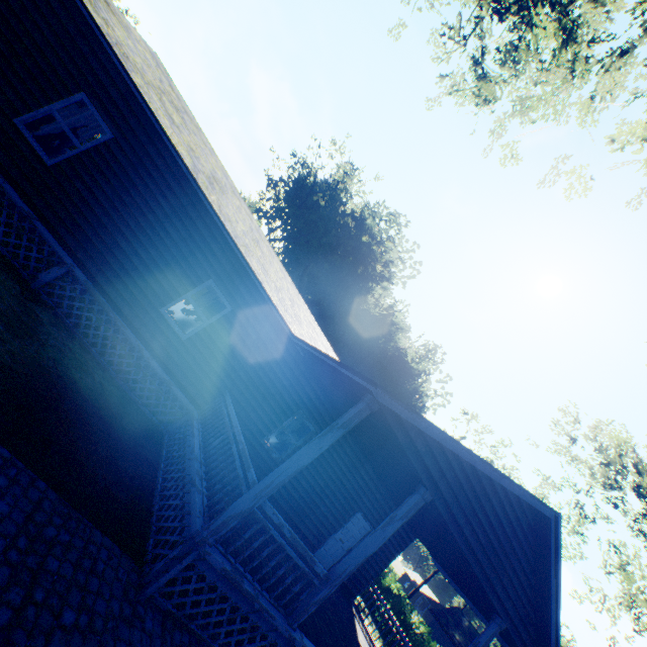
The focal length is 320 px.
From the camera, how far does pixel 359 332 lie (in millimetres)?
46125

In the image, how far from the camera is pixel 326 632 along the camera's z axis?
24.6ft

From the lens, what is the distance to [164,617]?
477 centimetres

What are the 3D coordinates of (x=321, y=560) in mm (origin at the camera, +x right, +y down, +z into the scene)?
(-56, 8691, 11859)

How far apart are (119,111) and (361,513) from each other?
47.6 feet

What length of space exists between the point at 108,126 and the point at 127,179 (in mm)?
1201

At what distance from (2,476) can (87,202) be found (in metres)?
6.42

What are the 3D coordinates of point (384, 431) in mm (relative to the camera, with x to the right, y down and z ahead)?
(1239, 2181, 6555)

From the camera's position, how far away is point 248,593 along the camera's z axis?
515 cm

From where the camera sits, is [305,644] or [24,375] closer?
[24,375]

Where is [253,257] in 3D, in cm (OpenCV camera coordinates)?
(-197, -185, 906)

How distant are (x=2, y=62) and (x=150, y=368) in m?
7.40

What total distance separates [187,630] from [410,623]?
22.8 meters

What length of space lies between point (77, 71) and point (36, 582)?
973 cm

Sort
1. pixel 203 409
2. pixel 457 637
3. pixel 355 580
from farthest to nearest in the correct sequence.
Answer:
pixel 457 637 > pixel 355 580 > pixel 203 409

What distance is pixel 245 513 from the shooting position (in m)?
5.06

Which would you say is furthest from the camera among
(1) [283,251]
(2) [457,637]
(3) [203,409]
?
(1) [283,251]

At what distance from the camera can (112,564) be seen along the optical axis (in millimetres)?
4527

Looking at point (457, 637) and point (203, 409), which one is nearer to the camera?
point (203, 409)

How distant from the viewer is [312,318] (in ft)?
50.6

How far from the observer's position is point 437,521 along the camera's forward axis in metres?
7.54

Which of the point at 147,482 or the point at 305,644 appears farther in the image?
the point at 147,482

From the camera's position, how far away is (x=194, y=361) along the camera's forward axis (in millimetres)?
9219
